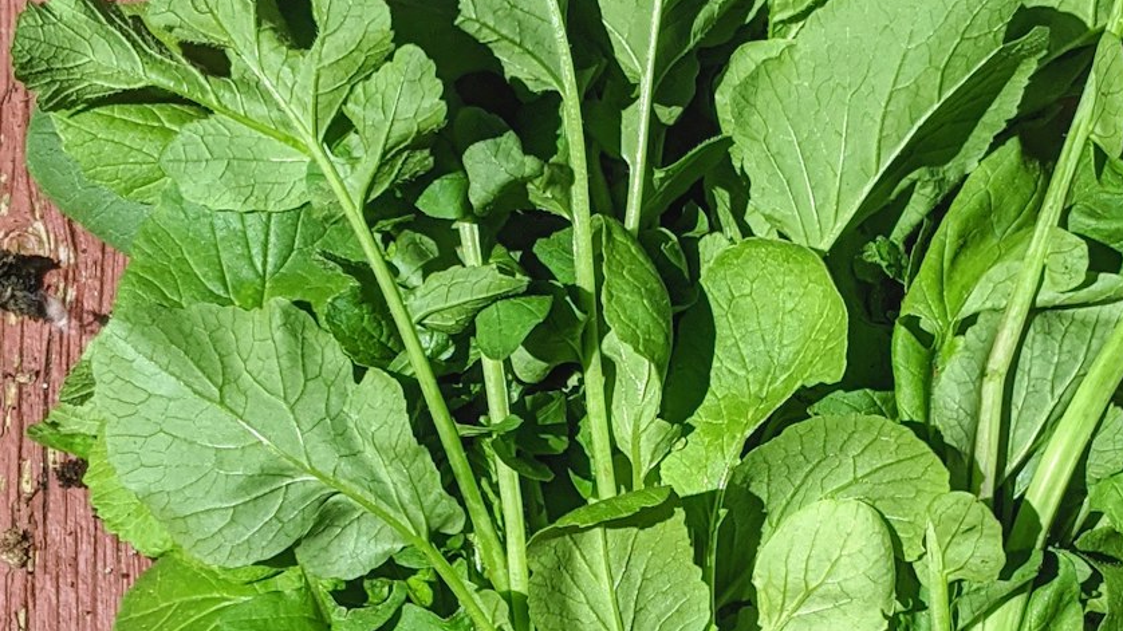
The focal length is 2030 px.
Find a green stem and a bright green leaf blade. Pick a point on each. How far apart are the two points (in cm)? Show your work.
Green stem: pixel (512, 515), depth ≈ 46.6 cm
Bright green leaf blade: pixel (266, 440), depth ≈ 45.7 cm
Offset in the image plane ≈ 5.7 cm
Depth offset = 46.6 - 45.7 = 0.9 cm
Distance = sqrt(offset in the image plane^2 + depth offset^2) = sqrt(5.7^2 + 0.9^2) = 5.8 cm
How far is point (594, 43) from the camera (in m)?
0.470
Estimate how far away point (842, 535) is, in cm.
45.4
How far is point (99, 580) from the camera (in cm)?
56.4
